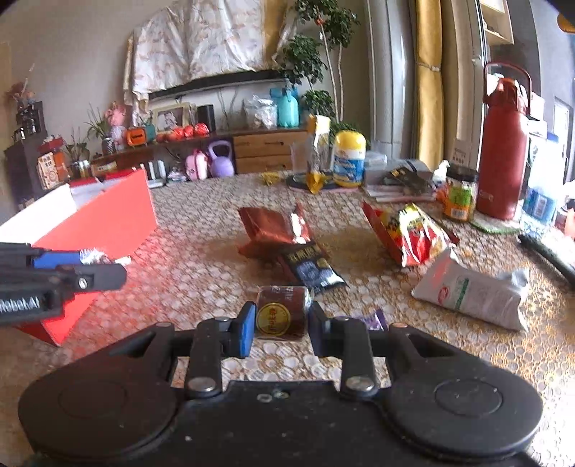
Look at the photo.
Hit the box at [110, 216] sideways toward the nearest side edge of the frame. Which way is that, right or left? Format: JSON
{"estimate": "left"}

Hit the box at [110, 216] from its right side, as seen in the image: would it move toward the picture's middle? Format: JSON
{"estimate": "no"}

